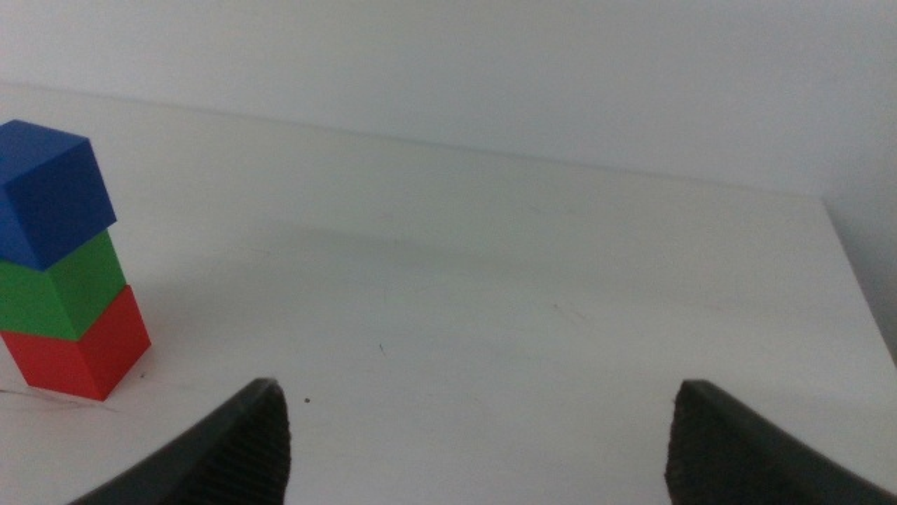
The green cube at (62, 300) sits 34 cm from the camera.
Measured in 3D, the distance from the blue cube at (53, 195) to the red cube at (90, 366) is 10 cm.
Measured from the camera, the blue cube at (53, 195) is 32 cm away.
